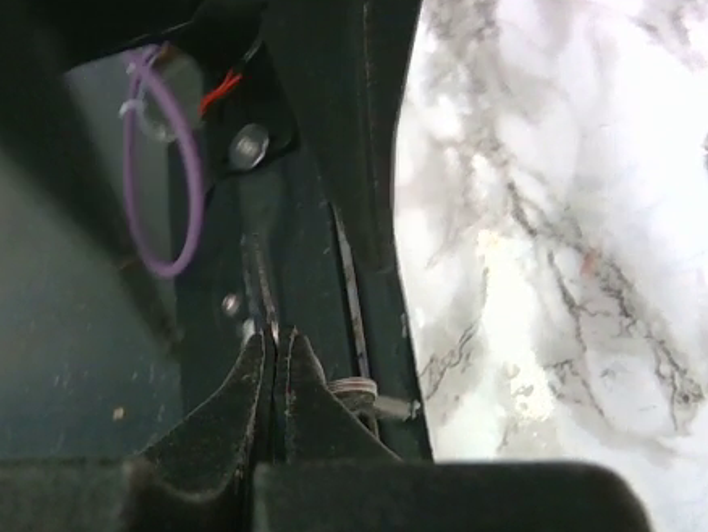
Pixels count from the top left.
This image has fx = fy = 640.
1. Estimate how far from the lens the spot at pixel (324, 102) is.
Looking through the camera, the spot at pixel (324, 102) is about 15.1 cm away.
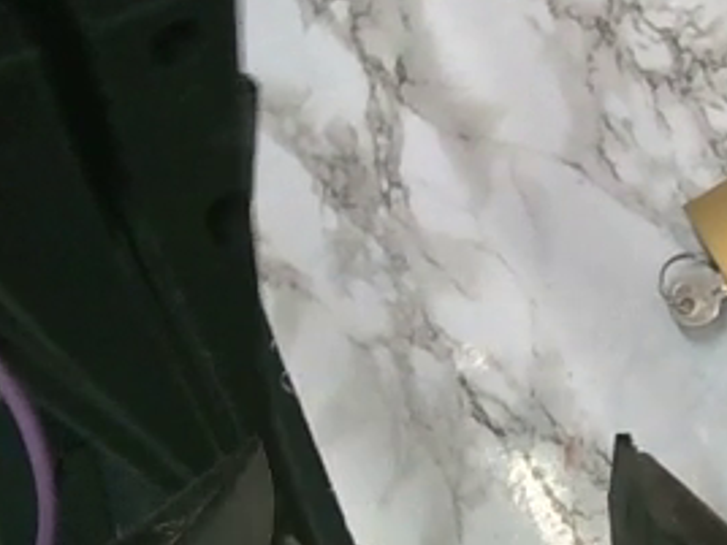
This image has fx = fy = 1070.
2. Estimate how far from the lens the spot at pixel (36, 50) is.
Looking through the camera, the spot at pixel (36, 50) is about 13.5 cm away.
